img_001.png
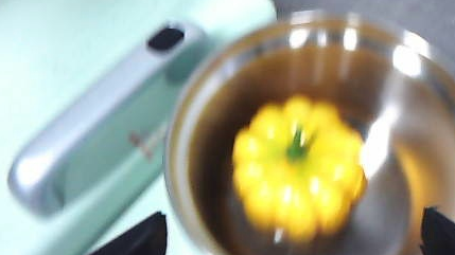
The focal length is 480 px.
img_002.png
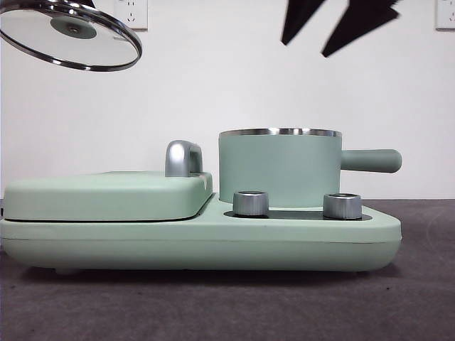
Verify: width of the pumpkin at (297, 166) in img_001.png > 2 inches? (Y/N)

Y.

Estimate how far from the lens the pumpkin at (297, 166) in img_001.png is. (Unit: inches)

10.3

